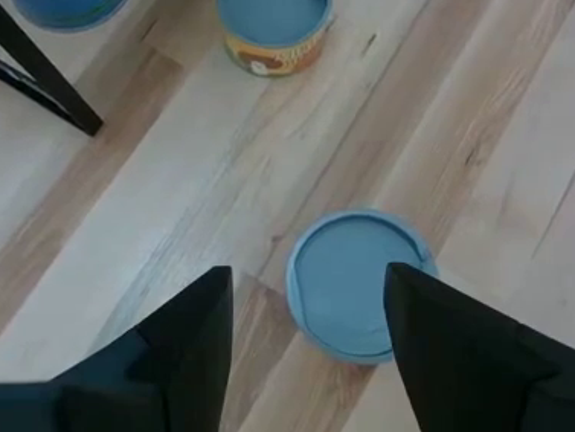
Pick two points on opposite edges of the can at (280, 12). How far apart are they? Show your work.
Real size ≈ 6.2 cm
Edges: (218, 12), (330, 12)
Size in pixels = 330 - 218 = 112 px
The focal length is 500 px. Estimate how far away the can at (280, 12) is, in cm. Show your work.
Distance = focal length * real size / size in pixels = 500 * 6.2 / 112 = 27.7 cm
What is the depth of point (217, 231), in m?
0.274
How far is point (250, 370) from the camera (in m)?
0.255
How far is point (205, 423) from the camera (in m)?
0.078
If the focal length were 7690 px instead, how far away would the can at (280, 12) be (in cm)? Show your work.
Distance = focal length * real size / size in pixels = 7690 * 6.2 / 112 = 425.7 cm
